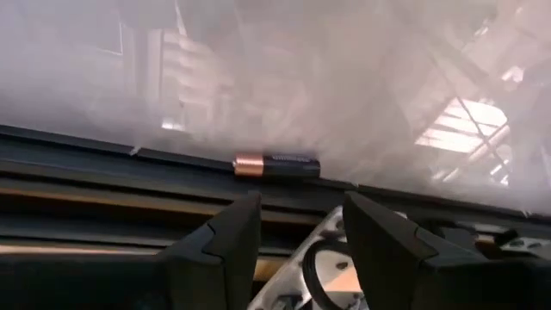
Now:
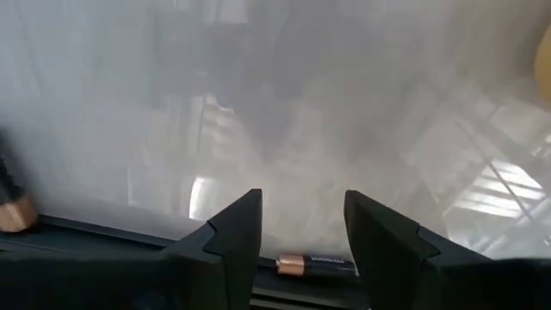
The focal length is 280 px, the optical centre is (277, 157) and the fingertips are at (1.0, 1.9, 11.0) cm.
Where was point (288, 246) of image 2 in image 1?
[245, 144]
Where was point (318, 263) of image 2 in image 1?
[279, 163]
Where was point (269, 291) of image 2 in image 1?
[223, 193]
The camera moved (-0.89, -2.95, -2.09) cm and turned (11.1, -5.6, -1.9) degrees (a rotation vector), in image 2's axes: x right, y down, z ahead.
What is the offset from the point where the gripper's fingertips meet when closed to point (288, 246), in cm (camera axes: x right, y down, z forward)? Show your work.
Match in image 1: (245, 144)
Lens distortion: small
With the camera's turn undone = (245, 144) rotated by (-11.1, 5.6, 1.9) degrees = (272, 198)
Shift in y = 198 - 246 = -48 px
Pixels from centre = 198 - 157 = 41 px
Depth = (focal length × move down - pixels from centre × move ahead) / shift = (280 × (-2.95) - 41 × (-2.09)) / (-48) = (-826 - (-85.69)) / (-48) = -740.31 / (-48) = 15.4 cm
Right of the camera = (x - centre x) × depth / focal length = (288 - 277) × 15.4 / 280 = 0.6 cm
Down from the camera = (y - centre y) × depth / focal length = (246 - 157) × 15.4 / 280 = 4.9 cm
Offset = (right, down, depth) - fingertips = (0.6, 4.9, 15.4) - (1.0, 1.9, 11.0) = (-0.4, 3.0, 4.4) cm
Would closing now pinch that exact spot? no
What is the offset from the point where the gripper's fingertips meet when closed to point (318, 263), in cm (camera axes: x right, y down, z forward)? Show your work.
Match in image 1: (279, 163)
Lens distortion: small
With the camera's turn undone = (279, 163) rotated by (-11.1, 5.6, 1.9) degrees = (306, 219)
Shift in y = 219 - 263 = -44 px
Pixels from centre = 219 - 157 = 62 px
Depth = (focal length × move down - pixels from centre × move ahead) / shift = (280 × (-2.95) - 62 × (-2.09)) / (-44) = (-826 - (-129.58)) / (-44) = -696.42 / (-44) = 15.8 cm
Right of the camera = (x - centre x) × depth / focal length = (318 - 277) × 15.8 / 280 = 2.3 cm
Down from the camera = (y - centre y) × depth / focal length = (263 - 157) × 15.8 / 280 = 6.0 cm
Offset = (right, down, depth) - fingertips = (2.3, 6.0, 15.8) - (1.0, 1.9, 11.0) = (1.3, 4.1, 4.8) cm
Would closing now pinch that exact spot? no
